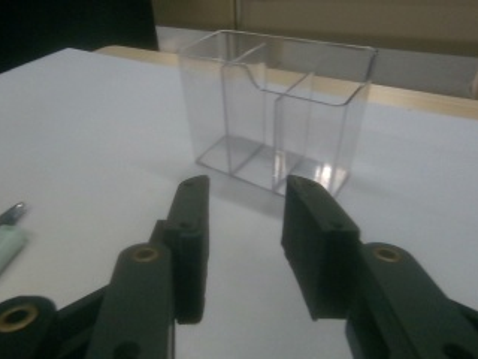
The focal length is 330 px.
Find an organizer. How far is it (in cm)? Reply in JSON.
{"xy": [242, 68], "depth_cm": 21.3}
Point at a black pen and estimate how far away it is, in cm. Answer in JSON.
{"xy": [8, 219], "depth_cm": 25.0}
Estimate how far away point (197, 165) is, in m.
0.298
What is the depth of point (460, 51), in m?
1.326
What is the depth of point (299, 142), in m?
0.223
